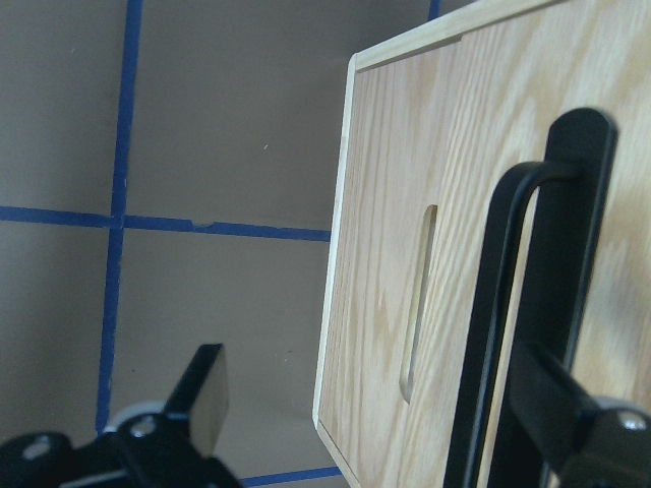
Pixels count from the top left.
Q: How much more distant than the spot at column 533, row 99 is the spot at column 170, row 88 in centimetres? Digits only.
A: 15
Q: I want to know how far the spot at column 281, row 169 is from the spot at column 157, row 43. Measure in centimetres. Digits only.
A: 13
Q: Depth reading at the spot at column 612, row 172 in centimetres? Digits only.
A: 16
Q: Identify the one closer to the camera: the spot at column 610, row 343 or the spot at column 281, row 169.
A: spot at column 610, row 343
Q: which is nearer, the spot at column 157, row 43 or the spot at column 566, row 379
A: spot at column 566, row 379
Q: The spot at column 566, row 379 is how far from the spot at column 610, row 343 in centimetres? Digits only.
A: 5
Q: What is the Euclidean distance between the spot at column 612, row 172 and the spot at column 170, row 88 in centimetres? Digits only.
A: 29
